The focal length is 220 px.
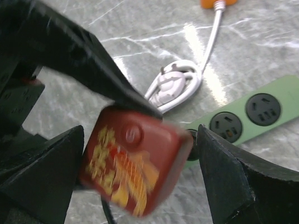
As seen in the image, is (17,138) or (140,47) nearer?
(17,138)

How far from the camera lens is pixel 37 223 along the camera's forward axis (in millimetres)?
89

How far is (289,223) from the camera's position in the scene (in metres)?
0.057

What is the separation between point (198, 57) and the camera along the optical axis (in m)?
0.297

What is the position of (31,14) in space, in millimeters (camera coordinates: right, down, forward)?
(-39, -32, 71)

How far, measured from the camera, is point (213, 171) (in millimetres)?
111

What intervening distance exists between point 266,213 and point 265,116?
0.203 metres

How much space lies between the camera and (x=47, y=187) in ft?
0.316

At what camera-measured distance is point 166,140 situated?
0.405 feet

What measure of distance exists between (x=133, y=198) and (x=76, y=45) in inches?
3.46

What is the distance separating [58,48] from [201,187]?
0.250 meters

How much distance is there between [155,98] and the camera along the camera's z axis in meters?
0.277

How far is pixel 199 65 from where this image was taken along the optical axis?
0.296 metres

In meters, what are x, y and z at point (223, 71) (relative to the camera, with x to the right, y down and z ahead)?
(0.097, -0.053, 0.287)

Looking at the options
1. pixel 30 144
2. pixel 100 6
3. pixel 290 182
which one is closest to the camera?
pixel 290 182

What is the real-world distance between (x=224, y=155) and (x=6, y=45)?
9.2 cm

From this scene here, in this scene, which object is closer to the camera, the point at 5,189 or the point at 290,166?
the point at 5,189

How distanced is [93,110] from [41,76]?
4.61 inches

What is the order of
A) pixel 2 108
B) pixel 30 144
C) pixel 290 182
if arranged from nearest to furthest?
pixel 290 182
pixel 2 108
pixel 30 144

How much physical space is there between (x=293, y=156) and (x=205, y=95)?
0.123m

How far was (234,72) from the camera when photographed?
283 mm

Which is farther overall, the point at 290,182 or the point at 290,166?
the point at 290,166

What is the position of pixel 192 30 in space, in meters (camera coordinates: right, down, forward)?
(0.060, -0.114, 0.303)
